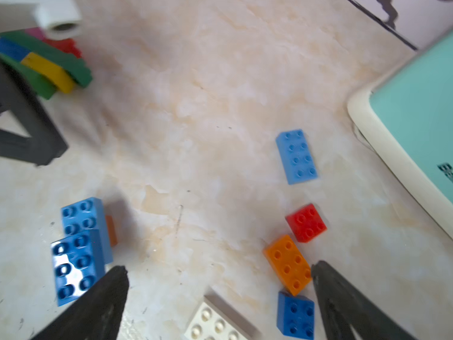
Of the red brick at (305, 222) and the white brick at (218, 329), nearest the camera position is the white brick.
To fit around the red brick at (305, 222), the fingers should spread 4 cm.
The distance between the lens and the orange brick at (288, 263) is 22 cm.
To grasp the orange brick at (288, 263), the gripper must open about 3 cm.
